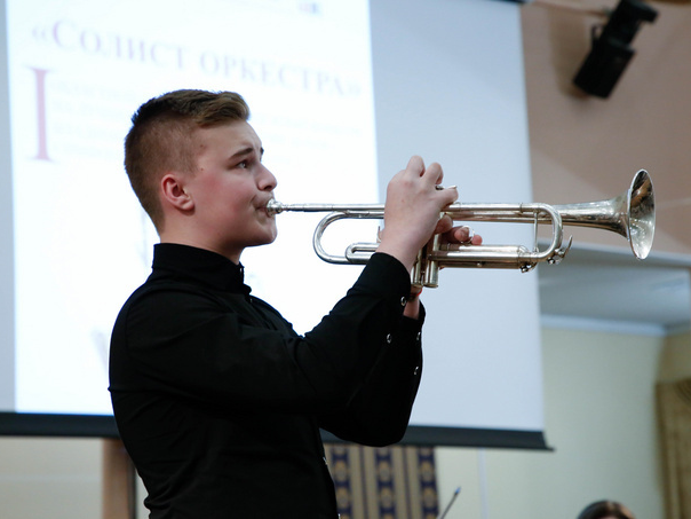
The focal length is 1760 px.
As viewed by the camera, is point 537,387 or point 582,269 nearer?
point 537,387

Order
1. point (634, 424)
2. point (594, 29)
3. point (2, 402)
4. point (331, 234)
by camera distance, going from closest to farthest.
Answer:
1. point (2, 402)
2. point (331, 234)
3. point (594, 29)
4. point (634, 424)

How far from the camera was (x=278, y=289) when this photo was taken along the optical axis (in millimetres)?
6272

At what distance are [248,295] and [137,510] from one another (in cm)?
450

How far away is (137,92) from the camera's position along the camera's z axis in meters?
6.09

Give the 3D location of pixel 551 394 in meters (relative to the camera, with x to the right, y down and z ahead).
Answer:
(1.60, 1.05, 13.65)

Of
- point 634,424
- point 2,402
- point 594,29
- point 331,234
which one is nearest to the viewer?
point 2,402

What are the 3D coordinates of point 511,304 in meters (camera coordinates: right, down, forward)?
(0.73, 0.20, 7.75)

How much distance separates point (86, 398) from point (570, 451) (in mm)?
8387

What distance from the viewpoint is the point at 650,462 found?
1452 centimetres

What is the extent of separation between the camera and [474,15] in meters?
8.25

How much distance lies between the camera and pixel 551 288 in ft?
39.2

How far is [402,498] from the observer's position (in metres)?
10.3

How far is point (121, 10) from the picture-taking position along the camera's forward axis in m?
6.18

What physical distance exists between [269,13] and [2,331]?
6.27 feet

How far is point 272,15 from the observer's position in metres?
6.78

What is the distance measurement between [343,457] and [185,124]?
7.13 metres

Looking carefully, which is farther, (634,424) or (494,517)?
(634,424)

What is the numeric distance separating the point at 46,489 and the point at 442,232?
4156 mm

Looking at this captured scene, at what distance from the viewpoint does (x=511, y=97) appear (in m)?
8.25

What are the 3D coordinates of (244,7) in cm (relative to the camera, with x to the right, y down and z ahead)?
(-39, -96, 669)

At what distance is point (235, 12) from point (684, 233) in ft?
15.4

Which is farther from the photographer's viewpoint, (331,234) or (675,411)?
(675,411)
